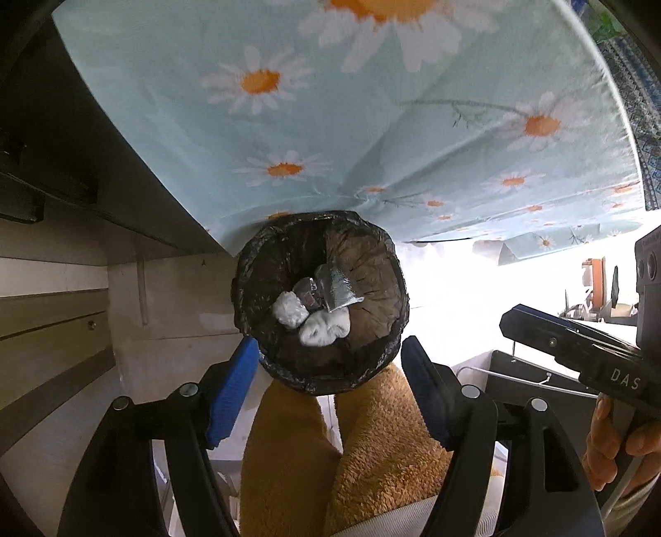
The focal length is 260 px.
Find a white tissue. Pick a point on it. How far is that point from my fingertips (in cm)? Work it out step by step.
Where the fingertips would meet: pixel (331, 342), depth ≈ 13.1 cm
White tissue: pixel (322, 327), depth ≈ 40.3 cm
Forward = object depth - fingertip depth = 40.3 - 13.1 = 27.2 cm
Right of the fingertips ≈ -1.5 cm
Down from the fingertips ≈ 4.7 cm
Total distance = √(forward² + right² + down²) = √(27.2² + (-1.5)² + 4.7²) = 27.6 cm
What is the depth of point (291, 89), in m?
0.071
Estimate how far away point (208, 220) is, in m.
0.214
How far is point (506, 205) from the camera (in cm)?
23.7
